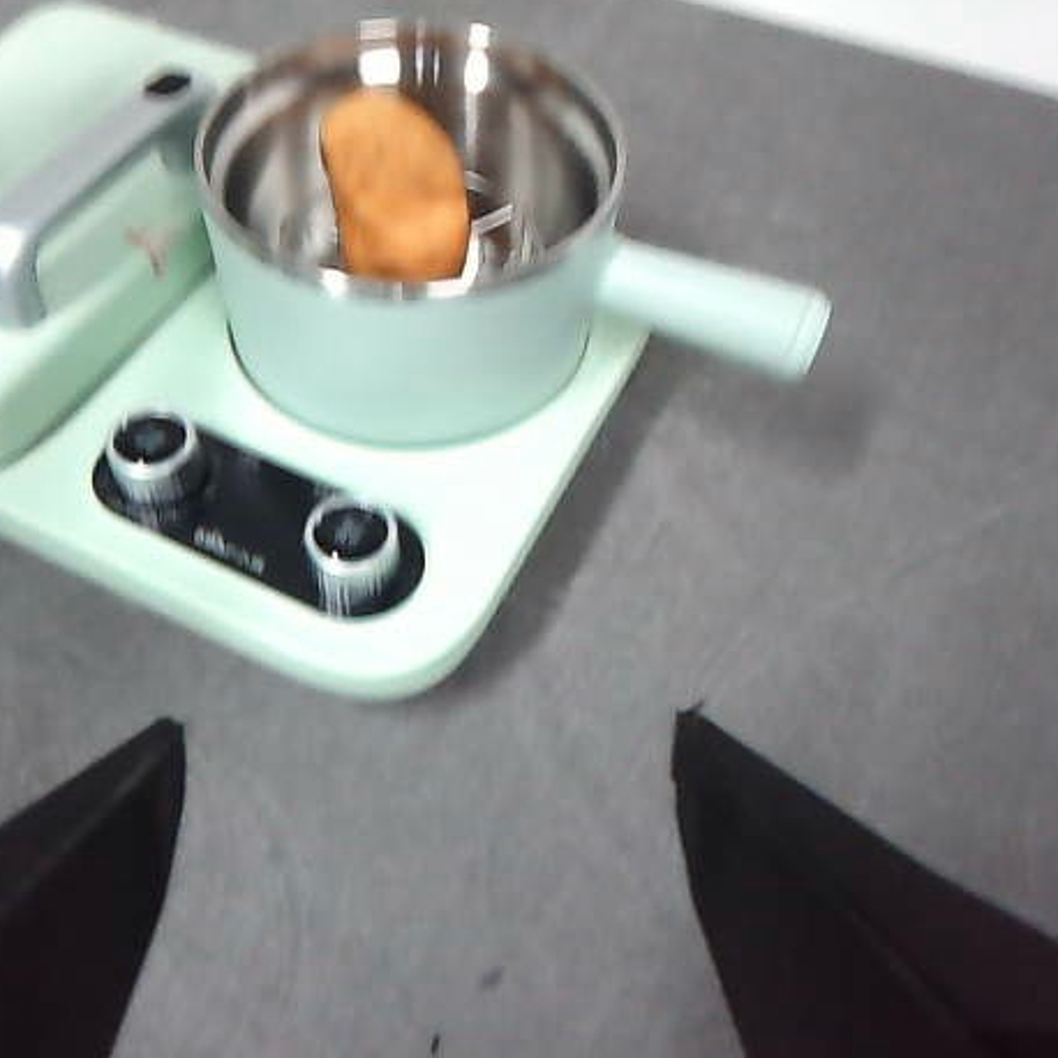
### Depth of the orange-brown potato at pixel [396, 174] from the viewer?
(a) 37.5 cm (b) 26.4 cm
a

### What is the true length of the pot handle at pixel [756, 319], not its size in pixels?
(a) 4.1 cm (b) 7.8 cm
b

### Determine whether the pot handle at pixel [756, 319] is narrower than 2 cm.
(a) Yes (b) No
b

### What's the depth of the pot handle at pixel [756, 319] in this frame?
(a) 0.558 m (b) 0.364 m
b

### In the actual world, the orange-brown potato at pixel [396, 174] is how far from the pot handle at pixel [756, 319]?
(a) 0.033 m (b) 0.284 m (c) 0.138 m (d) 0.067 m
c

